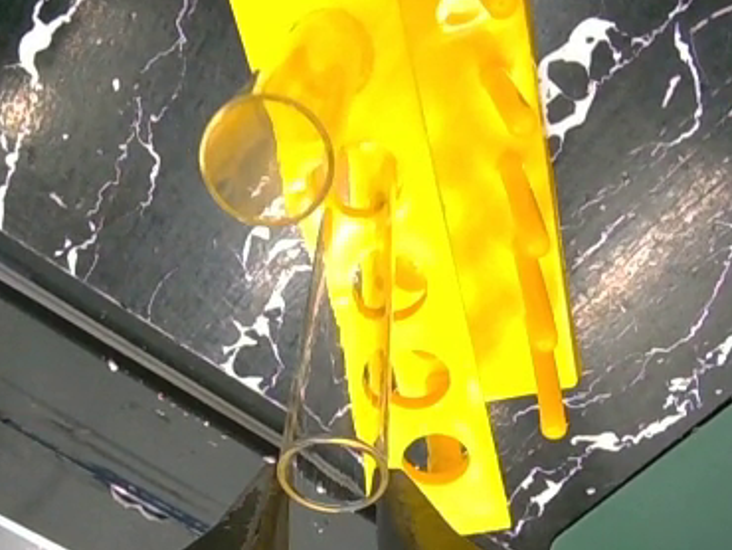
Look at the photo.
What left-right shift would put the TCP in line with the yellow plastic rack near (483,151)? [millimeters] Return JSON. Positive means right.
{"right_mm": 51}
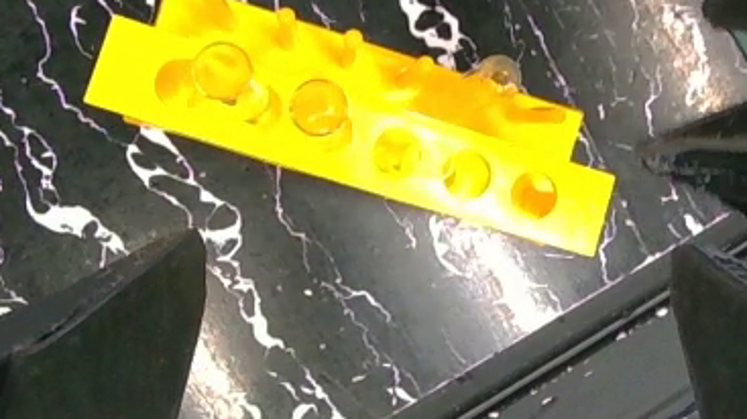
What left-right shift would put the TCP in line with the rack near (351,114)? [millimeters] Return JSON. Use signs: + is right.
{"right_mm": -43}
